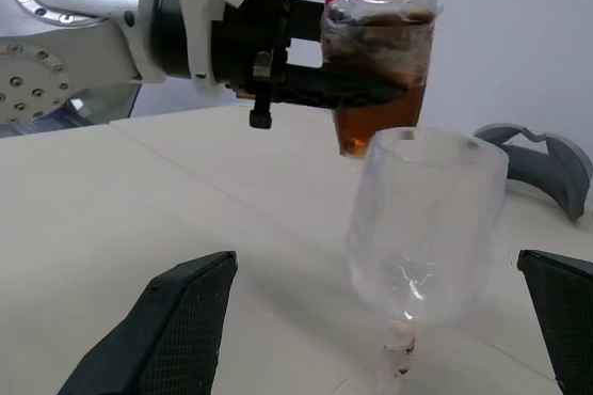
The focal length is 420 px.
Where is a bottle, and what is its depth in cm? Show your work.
Location: (378, 50)
Opposite edges: (323, 62), (429, 62)
Size in the image = 429 - 323 = 106 px
Actual size ≈ 5.7 cm
Distance = focal length × actual size / size in the image = 420 × 5.7 / 106 = 22.6 cm
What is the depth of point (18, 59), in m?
0.208
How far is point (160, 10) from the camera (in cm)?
21.5
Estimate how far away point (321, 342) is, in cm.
29.9
